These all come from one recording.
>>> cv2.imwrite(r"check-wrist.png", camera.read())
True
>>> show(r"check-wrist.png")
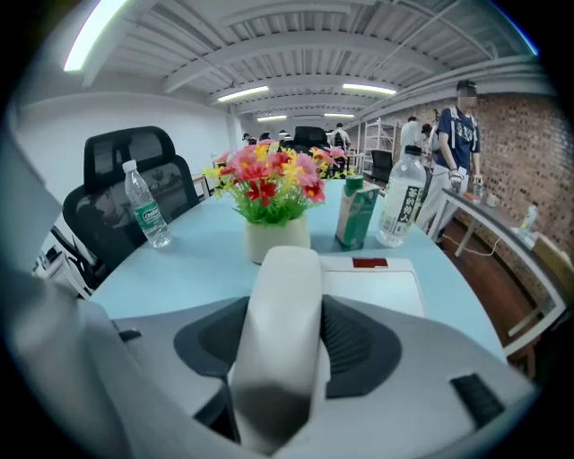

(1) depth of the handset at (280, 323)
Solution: 87 millimeters
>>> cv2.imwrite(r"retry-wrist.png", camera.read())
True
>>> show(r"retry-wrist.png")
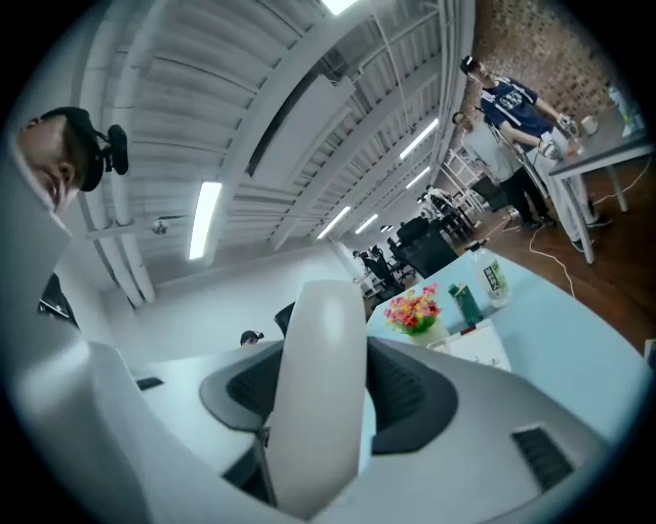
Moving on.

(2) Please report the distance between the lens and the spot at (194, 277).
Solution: 2288 millimeters
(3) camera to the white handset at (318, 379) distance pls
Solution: 73 millimeters
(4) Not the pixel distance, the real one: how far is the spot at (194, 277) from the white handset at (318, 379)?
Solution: 3278 millimeters
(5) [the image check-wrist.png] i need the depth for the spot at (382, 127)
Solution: 3128 millimeters
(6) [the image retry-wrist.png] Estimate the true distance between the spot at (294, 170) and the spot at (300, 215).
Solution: 1339 millimeters
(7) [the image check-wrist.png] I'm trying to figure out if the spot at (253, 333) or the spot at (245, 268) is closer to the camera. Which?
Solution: the spot at (253, 333)
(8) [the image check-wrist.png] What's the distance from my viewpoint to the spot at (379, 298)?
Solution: 98 millimeters
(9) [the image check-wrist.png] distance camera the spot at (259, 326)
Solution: 85 millimeters
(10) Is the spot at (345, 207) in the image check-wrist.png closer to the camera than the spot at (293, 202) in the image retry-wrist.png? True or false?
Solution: true
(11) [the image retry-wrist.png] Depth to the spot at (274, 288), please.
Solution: 3214 millimeters
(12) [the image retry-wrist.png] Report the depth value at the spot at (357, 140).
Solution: 2262 millimeters
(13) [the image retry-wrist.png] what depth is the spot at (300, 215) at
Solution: 3268 millimeters
